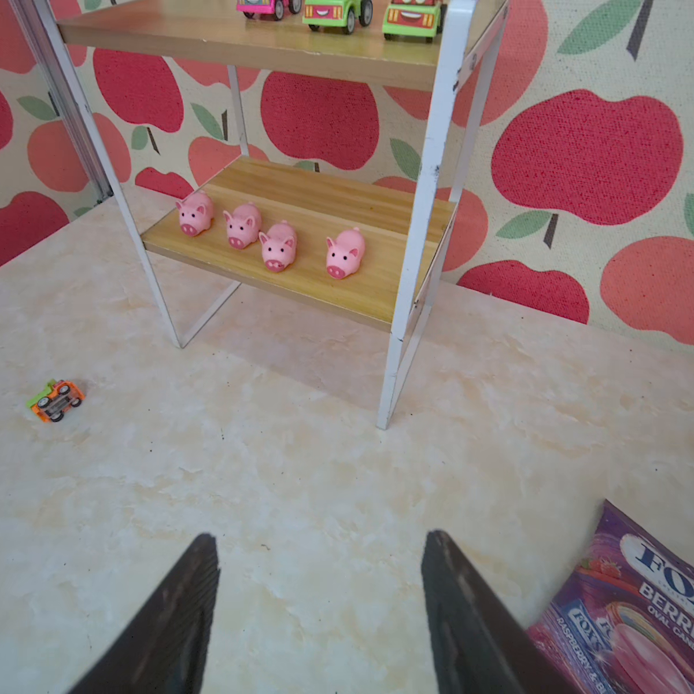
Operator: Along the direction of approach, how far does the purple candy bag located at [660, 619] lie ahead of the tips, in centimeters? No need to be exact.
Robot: 11 centimeters
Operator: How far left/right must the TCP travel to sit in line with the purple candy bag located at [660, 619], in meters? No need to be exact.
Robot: Right: 0.26 meters
